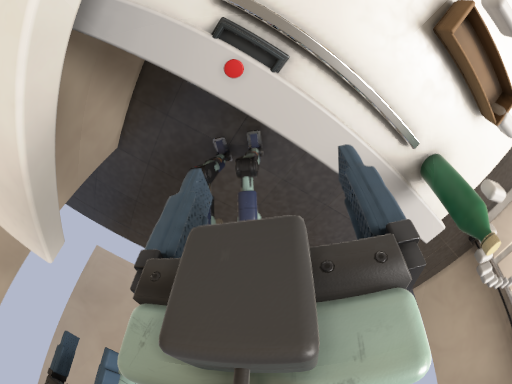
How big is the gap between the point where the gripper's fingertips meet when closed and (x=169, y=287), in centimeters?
10.7

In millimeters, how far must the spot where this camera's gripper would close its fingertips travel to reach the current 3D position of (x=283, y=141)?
1147

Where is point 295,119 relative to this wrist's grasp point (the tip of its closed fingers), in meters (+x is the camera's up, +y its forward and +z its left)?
(0.072, 0.097, -0.036)

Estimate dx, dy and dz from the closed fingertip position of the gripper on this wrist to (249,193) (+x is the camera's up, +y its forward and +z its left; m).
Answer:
(-0.019, 0.677, 0.034)

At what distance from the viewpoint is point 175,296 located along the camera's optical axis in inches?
1.70

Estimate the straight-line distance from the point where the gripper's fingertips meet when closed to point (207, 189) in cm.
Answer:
4.7

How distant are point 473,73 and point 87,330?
8.821 feet

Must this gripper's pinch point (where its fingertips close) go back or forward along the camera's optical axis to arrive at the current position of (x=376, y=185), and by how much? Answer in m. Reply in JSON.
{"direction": "back", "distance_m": 0.055}

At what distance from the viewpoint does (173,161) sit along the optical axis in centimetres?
137.6

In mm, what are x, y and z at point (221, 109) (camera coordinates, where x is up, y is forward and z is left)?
(444, 1158, 186)

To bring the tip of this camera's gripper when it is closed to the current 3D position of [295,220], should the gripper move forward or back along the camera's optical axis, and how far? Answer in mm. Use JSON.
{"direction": "back", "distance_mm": 103}

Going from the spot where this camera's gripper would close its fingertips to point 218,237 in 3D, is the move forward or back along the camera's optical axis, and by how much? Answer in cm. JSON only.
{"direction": "back", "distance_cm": 10.2}

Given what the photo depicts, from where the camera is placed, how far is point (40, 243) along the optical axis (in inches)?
8.91

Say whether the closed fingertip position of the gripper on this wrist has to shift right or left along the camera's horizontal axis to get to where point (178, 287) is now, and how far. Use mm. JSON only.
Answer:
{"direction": "left", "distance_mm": 27}

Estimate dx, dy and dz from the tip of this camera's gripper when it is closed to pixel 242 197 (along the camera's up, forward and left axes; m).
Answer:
(-0.034, 0.677, 0.060)

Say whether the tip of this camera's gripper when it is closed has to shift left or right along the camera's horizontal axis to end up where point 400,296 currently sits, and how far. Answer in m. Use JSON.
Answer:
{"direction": "right", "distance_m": 0.030}

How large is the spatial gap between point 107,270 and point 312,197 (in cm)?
218.9

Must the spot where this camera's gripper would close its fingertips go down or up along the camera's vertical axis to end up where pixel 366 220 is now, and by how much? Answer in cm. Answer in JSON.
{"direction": "down", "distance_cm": 2.6}

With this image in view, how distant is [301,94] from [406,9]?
18.3cm

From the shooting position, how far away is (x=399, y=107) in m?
0.25
